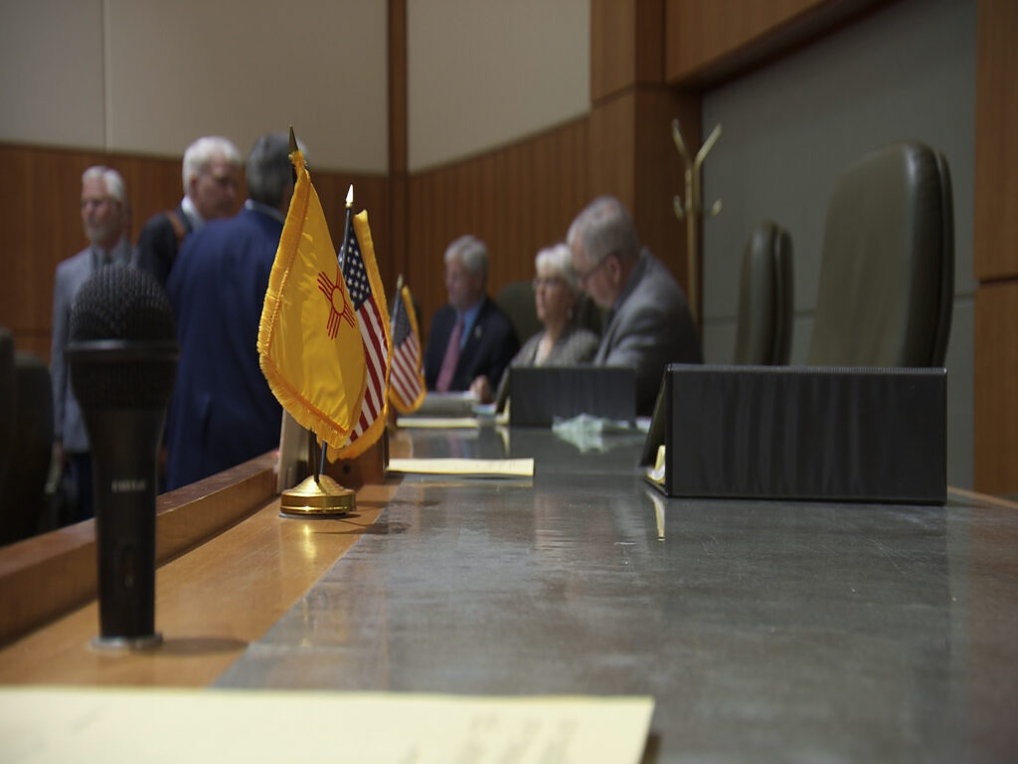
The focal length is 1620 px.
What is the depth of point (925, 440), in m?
1.600
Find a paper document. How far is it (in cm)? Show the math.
Location: (463, 467)
Edge pixels: (389, 466), (533, 468)
Span in the image = √((533 − 389)² + (468 − 466)²) = 144 px
True span ≈ 16.1 cm
Distance from the camera = focal length × true span / span in the image = 1620 × 16.1 / 144 = 181.1 cm
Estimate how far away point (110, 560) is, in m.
1.066
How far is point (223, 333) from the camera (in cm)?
243.0
